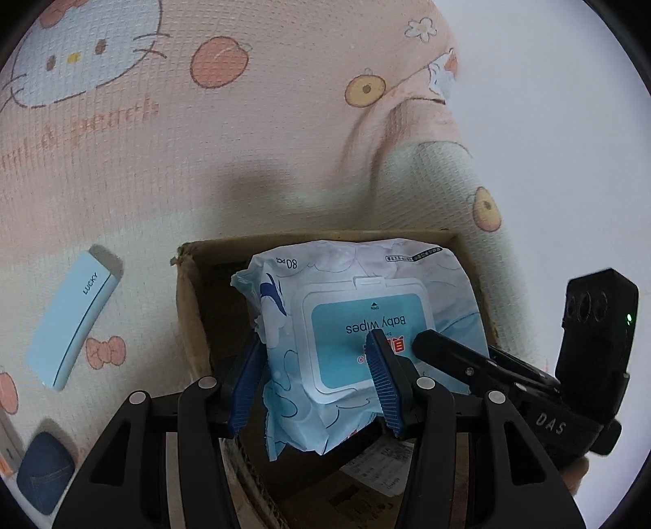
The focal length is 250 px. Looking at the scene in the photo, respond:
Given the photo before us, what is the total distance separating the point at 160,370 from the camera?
21.1 cm

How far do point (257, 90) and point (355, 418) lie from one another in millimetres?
324

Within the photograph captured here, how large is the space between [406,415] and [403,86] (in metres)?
0.38

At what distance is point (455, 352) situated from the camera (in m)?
0.13

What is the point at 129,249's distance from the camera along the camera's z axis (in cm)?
22.7

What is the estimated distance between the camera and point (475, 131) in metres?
0.29

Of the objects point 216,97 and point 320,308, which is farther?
point 216,97

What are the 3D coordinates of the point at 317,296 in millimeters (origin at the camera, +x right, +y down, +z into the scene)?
(-3, 13, 124)

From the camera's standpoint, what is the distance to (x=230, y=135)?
0.828 feet

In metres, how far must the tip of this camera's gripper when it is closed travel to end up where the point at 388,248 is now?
0.07

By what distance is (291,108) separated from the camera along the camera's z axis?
0.27m

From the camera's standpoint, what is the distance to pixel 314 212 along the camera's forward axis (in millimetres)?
377

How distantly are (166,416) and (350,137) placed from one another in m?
0.38

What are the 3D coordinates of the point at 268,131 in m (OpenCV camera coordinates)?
(-0.069, -0.178, 0.276)

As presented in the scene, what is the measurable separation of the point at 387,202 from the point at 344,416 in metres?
0.30

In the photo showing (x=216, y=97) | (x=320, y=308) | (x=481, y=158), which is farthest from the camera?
(x=481, y=158)

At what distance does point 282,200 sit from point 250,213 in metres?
0.06

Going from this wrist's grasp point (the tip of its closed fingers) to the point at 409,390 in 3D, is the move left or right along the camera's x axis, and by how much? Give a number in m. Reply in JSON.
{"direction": "right", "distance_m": 0.029}

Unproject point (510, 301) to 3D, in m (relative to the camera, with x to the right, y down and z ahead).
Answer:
(0.231, 0.037, 0.242)

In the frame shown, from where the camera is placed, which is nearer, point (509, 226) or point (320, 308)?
point (320, 308)

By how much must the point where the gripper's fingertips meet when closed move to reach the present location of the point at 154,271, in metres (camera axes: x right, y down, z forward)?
(-0.193, -0.035, 0.110)

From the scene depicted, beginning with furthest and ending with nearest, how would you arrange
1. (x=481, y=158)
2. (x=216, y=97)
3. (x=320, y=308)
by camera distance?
(x=481, y=158) → (x=216, y=97) → (x=320, y=308)

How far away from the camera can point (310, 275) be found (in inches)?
4.96

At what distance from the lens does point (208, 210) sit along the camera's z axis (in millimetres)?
295

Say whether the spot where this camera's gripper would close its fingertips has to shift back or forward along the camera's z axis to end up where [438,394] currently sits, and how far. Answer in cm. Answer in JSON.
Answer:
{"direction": "back", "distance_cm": 6.3}

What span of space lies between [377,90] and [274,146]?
0.585ft

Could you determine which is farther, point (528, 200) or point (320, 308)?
point (528, 200)
